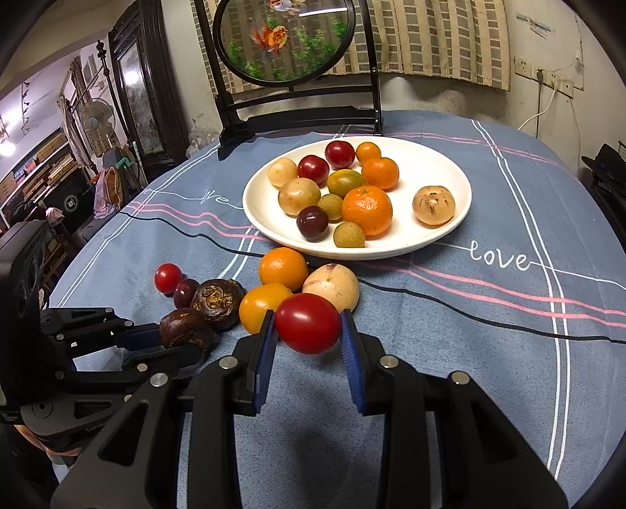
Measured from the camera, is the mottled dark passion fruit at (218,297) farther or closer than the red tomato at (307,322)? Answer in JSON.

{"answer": "farther"}

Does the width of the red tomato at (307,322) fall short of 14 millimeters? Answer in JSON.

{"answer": false}

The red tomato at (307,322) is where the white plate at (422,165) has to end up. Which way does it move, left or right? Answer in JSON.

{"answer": "left"}

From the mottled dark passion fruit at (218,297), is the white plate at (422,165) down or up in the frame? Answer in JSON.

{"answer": "up"}

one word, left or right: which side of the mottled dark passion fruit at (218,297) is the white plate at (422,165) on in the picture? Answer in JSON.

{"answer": "right"}

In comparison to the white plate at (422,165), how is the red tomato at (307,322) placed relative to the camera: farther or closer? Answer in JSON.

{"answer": "closer"}

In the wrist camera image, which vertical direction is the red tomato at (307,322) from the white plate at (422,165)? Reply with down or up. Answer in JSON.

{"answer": "down"}

